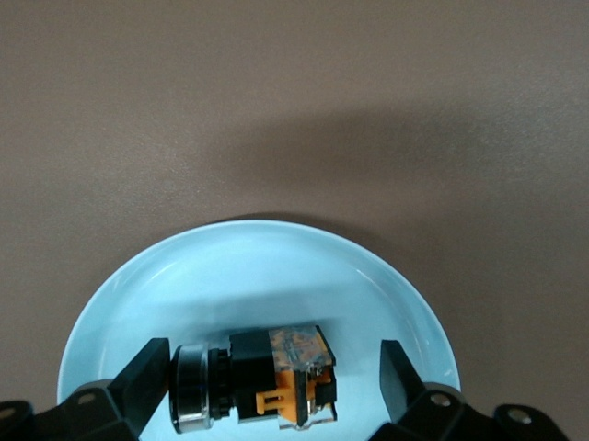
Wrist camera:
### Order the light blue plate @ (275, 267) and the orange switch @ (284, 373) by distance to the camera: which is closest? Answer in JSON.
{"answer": "orange switch"}

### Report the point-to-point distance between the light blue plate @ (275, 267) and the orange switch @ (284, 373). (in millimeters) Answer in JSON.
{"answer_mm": 45}

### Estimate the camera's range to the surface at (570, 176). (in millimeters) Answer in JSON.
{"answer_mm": 167}

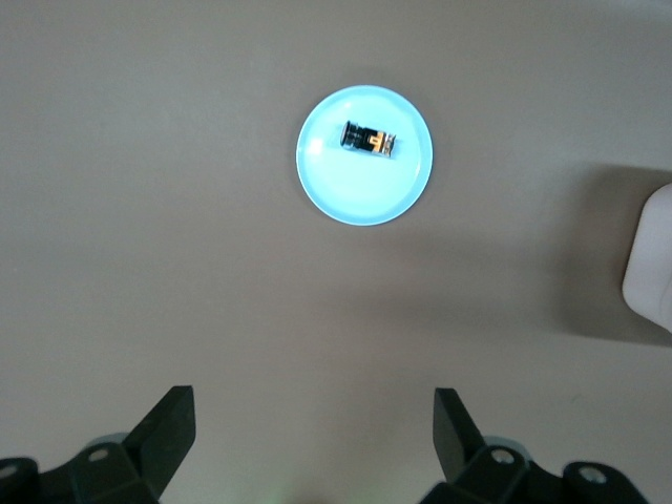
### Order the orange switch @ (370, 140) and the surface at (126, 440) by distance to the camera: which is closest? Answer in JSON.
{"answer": "surface at (126, 440)"}

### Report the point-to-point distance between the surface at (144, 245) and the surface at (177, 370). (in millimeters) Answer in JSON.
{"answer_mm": 200}

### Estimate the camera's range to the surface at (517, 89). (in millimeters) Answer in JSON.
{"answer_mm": 554}

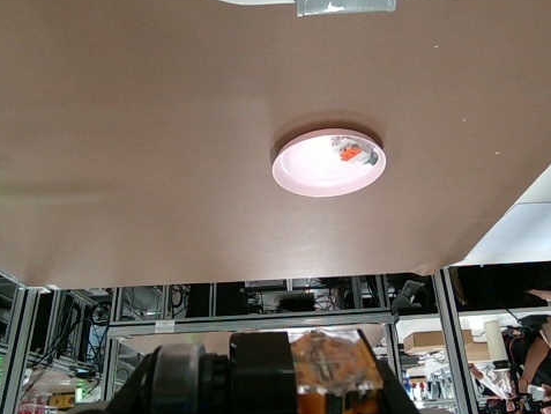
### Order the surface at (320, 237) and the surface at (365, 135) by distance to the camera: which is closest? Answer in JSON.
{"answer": "surface at (365, 135)"}

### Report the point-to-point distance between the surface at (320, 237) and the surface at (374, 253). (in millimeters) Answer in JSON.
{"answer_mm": 190}

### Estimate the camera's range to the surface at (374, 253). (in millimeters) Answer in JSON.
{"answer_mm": 1130}

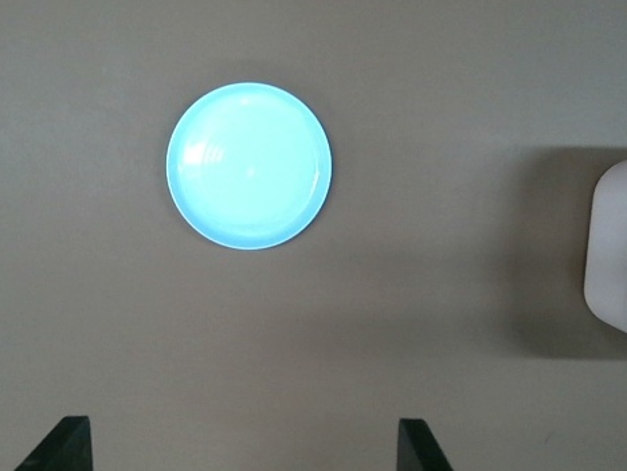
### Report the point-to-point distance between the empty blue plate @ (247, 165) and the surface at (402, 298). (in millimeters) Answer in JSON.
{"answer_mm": 242}

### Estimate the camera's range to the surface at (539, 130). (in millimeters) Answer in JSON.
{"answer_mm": 633}

